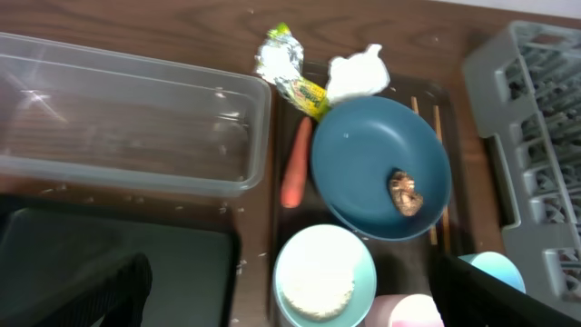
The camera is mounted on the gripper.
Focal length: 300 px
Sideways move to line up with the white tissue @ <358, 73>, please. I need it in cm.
right: 10.2 centimeters
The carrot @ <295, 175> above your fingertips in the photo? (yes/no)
yes
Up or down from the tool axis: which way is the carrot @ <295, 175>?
down
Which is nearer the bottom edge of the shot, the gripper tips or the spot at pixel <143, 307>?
the spot at pixel <143, 307>
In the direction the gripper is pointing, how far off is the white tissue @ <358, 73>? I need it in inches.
15.9 inches
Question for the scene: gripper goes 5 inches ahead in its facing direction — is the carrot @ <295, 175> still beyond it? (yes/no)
yes
